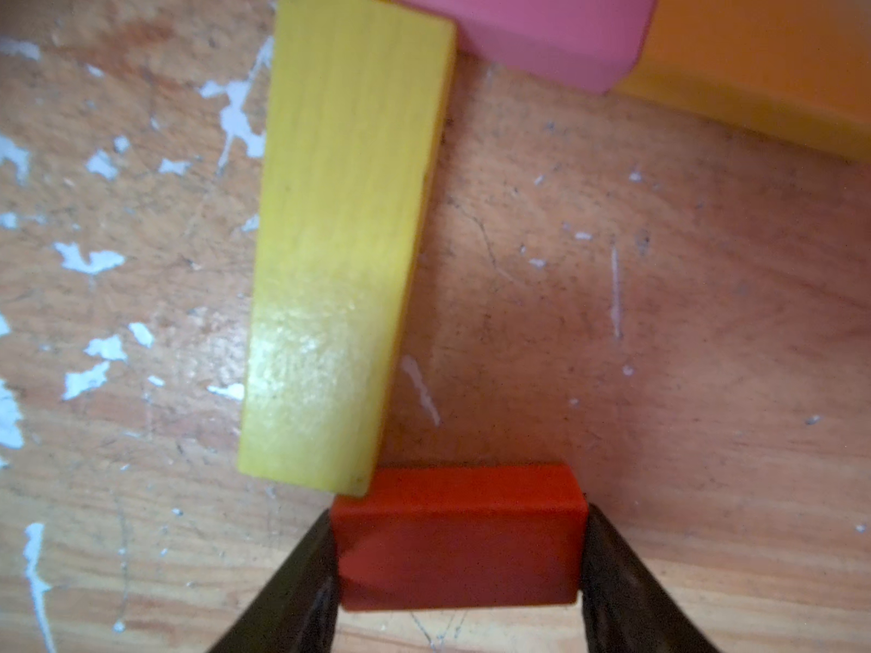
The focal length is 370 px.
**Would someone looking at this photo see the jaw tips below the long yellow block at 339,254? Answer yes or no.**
yes

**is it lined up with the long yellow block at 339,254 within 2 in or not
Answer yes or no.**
no

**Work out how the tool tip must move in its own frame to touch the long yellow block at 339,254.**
1.0 in to the left, 2.6 in up, 0.3 in forward

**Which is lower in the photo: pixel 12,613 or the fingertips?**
pixel 12,613

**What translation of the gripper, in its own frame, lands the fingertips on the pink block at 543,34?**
0.5 in to the right, 4.0 in up, 0.6 in forward

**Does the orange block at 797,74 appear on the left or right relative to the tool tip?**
right

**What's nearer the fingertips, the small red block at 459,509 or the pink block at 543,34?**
the small red block

